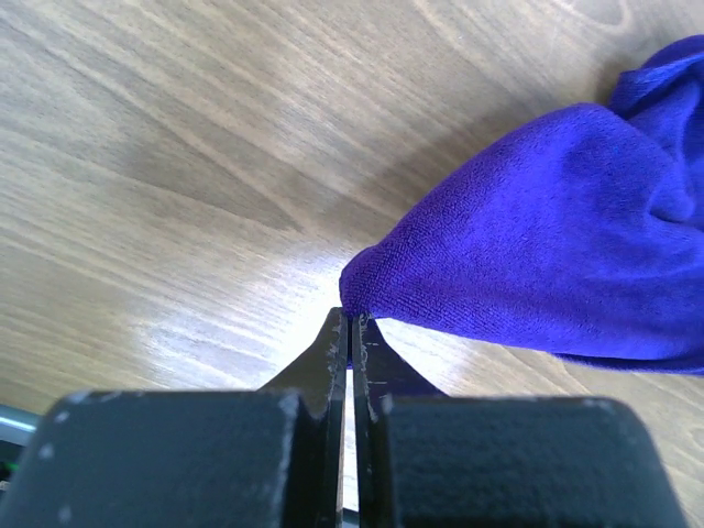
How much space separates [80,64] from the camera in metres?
0.16

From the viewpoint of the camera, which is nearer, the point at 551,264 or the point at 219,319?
the point at 219,319

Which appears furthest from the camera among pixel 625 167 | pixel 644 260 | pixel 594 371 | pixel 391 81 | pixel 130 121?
pixel 594 371

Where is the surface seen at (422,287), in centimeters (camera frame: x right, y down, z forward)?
(2.6, 0.8, 16.7)

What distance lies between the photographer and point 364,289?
0.485 ft

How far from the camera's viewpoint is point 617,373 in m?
0.28

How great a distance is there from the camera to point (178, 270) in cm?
18.7

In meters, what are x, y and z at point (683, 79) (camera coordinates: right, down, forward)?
(0.159, -0.091, 0.207)

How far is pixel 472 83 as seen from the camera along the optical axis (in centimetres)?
19.9

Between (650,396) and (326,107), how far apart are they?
11.56 inches

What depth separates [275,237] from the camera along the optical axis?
0.639ft

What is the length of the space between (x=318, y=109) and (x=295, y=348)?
0.11m

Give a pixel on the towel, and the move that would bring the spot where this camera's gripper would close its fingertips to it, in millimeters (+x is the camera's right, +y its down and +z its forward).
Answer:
(550, 253), offset (102, -25, 70)

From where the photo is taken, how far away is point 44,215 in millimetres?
167

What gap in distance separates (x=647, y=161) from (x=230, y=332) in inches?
8.76

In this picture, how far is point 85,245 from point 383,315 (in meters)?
0.12

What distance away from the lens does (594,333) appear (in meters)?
0.23
